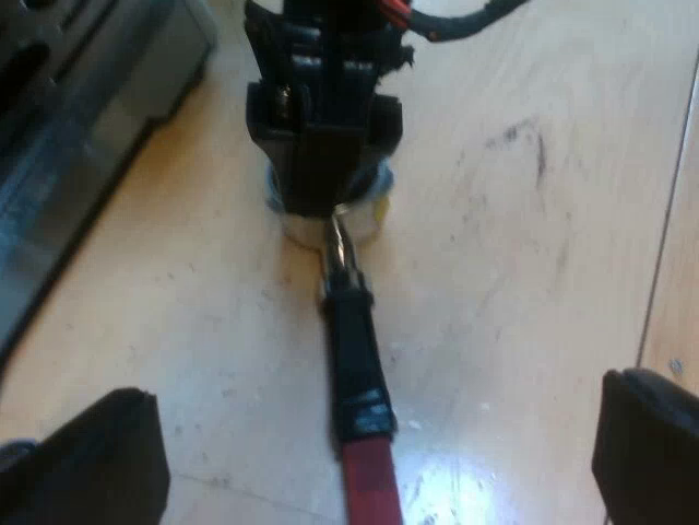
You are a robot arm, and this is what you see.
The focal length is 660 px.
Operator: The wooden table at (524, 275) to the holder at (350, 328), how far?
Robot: About 9.8 centimeters, straight-line.
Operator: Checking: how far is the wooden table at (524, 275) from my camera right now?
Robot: The camera is 33.9 centimeters from the wooden table at (524, 275).
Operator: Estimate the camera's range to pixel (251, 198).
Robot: I'd say 36.0 centimeters.
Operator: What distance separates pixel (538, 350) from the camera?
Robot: Maybe 32.1 centimeters.
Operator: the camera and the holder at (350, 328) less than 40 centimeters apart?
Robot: Yes.
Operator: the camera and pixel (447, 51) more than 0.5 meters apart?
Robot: No.
